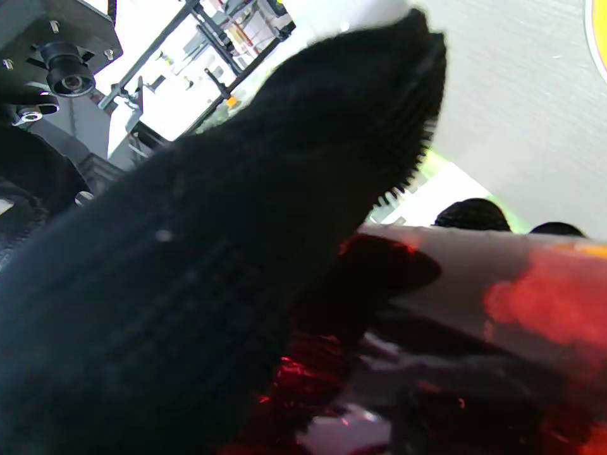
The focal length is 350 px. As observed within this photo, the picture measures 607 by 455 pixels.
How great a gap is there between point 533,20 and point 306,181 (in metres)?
0.27

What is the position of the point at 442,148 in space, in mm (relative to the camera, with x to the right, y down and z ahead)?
(224, -126, 565)

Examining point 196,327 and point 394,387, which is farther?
point 394,387

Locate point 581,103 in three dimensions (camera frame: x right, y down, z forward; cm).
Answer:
(19.8, -8.8, 25.1)

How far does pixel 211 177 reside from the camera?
0.06 metres

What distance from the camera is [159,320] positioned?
53mm

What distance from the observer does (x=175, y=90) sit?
1.96 meters

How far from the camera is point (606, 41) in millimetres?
186

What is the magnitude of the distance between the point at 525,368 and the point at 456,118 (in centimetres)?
43.0

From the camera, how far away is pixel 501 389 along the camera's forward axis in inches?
2.85

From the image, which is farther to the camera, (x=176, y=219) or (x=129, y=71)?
(x=129, y=71)

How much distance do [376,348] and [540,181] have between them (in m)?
0.38

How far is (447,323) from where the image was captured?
80 mm

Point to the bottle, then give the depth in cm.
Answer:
(509, 329), 7.9 cm

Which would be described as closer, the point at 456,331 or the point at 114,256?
the point at 114,256

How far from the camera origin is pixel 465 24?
30.5 cm

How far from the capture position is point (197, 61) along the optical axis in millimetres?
1807
